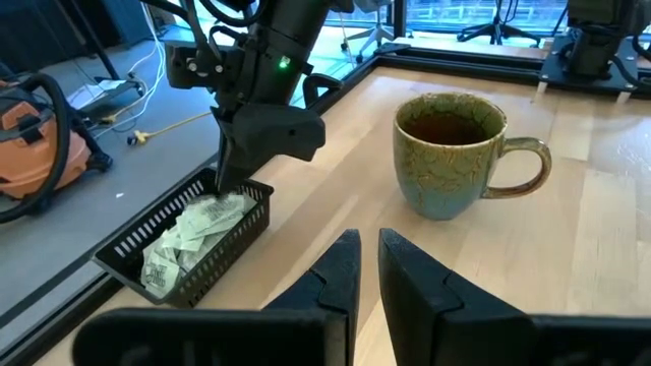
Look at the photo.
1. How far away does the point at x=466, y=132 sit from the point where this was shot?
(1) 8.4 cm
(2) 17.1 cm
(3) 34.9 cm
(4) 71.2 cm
3
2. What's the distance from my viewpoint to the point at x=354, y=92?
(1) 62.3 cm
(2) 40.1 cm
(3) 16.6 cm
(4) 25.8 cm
1
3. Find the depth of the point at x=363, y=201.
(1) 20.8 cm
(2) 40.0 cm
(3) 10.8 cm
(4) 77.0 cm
2
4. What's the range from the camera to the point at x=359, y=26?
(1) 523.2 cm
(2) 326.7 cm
2
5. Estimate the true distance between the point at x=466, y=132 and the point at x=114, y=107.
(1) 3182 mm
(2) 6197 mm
1
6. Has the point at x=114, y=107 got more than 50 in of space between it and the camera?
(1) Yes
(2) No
1
